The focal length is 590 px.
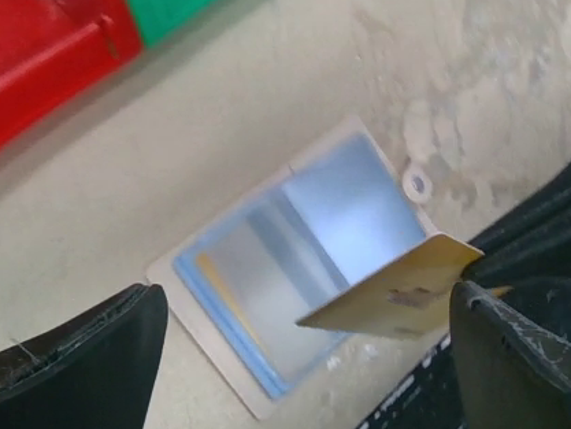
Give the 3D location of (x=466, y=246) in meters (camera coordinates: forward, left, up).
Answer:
(0.174, -0.055, -0.009)

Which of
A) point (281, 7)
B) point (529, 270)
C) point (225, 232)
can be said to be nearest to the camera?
point (529, 270)

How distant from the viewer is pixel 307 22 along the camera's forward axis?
36.6cm

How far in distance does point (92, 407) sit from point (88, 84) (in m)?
0.21

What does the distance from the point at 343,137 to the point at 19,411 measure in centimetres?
30.1

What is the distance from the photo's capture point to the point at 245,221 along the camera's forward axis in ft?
1.10

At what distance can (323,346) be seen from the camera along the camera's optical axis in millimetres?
342

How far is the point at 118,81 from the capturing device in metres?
0.32

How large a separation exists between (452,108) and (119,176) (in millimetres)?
224

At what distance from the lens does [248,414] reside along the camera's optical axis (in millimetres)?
325

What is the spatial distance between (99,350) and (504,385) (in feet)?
0.23

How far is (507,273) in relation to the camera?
18.2 cm

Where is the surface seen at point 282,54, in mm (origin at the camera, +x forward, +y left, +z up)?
(358, 1, 98)

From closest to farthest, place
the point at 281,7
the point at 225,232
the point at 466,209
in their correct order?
the point at 225,232
the point at 281,7
the point at 466,209

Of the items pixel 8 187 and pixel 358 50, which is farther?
pixel 358 50

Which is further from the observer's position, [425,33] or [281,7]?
[425,33]

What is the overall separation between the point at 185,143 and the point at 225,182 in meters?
0.03

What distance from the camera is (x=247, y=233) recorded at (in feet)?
1.10

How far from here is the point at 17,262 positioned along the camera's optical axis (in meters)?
0.29

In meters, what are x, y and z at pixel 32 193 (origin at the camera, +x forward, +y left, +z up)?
(0.301, 0.124, 0.010)

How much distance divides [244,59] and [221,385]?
185 mm

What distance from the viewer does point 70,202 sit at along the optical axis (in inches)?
12.07
